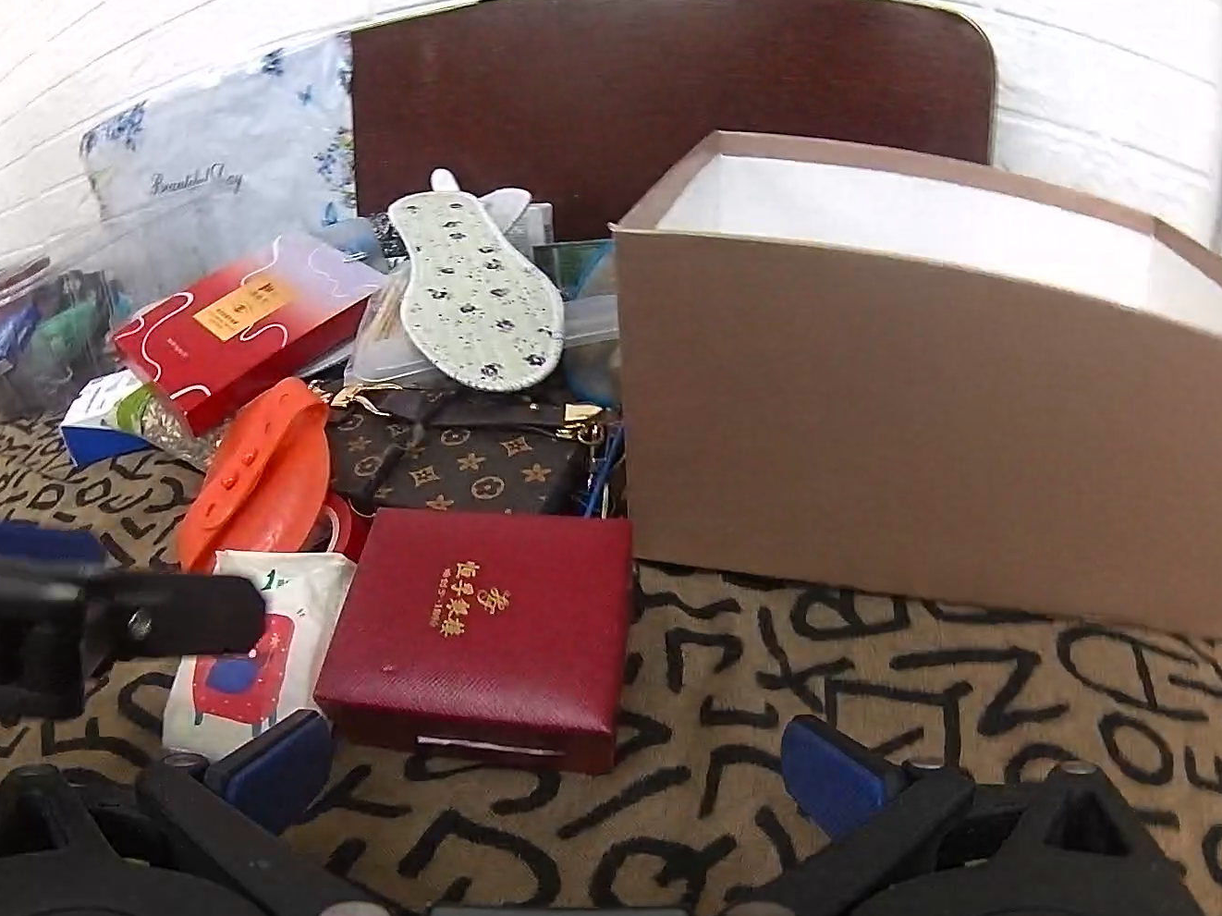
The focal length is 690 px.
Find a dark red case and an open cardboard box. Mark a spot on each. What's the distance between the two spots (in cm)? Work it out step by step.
Dark red case: pixel (480, 623), depth ≈ 18.0 cm
Open cardboard box: pixel (956, 396), depth ≈ 16.3 cm
Gap in the image plane ≈ 14.4 cm
Depth gap = 18.0 - 16.3 = 1.7 cm
Total distance = √(gap in the image plane² + depth gap²) = √(14.4² + 1.7²) = 14.5 cm
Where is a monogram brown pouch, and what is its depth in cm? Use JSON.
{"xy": [466, 470], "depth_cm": 25.1}
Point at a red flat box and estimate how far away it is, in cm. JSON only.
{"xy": [234, 327], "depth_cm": 31.4}
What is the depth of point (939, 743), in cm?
17.4
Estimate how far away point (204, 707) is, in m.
0.180
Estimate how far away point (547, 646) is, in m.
0.174
